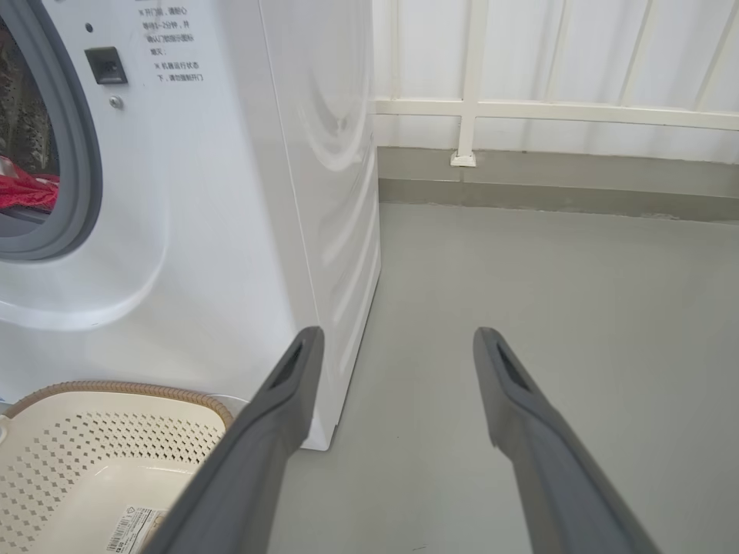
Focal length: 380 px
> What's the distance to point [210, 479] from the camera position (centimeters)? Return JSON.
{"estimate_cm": 6.3}
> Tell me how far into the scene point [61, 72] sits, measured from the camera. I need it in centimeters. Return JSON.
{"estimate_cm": 27.1}
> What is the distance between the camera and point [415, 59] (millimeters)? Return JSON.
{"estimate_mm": 1104}
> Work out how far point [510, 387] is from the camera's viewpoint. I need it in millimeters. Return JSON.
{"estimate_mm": 81}
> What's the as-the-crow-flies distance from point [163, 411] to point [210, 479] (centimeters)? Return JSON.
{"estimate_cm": 48.9}
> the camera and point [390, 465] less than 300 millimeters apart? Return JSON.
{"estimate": false}
